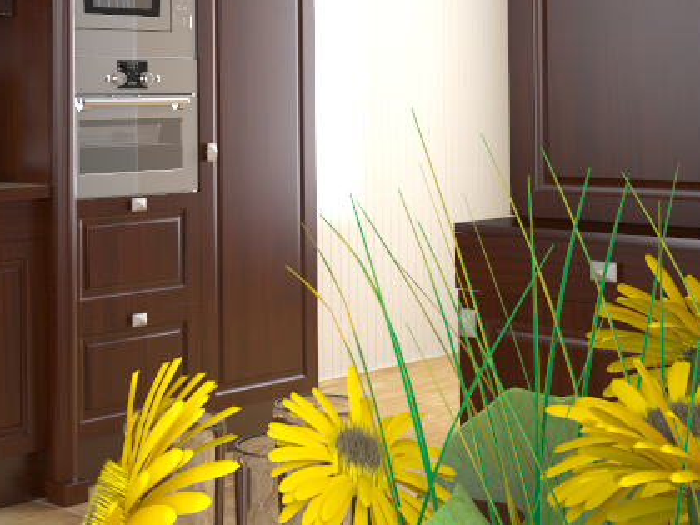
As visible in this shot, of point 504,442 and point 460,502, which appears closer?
point 460,502

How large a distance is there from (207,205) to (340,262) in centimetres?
142

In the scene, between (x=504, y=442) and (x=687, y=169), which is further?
(x=687, y=169)

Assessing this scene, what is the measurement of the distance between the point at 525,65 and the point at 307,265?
1.80 meters

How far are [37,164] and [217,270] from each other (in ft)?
2.32

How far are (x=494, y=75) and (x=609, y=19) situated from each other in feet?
11.6

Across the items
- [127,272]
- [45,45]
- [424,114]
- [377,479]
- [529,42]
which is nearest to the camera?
[377,479]

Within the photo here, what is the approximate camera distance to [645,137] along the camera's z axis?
2.72 metres

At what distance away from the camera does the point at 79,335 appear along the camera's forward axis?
3.89m

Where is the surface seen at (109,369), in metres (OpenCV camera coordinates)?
(-0.65, 0.29, 3.98)

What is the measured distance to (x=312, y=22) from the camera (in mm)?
4509

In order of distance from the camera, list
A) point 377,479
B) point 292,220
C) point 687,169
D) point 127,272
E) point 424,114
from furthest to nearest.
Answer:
point 424,114
point 292,220
point 127,272
point 687,169
point 377,479

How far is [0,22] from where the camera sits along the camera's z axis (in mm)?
3846

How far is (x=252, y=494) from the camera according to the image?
571mm

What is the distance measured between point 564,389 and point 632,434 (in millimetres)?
2418

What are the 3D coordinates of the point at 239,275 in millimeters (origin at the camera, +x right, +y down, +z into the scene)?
(-324, 39, 4340)

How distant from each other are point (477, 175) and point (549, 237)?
3.57m

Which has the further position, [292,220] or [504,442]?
[292,220]

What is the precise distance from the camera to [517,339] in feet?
9.01

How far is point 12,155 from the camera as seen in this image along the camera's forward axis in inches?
152

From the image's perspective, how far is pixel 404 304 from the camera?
232 inches

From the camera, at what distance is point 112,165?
3.94 meters

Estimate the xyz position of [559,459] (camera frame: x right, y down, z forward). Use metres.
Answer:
(0.06, 0.06, 0.46)
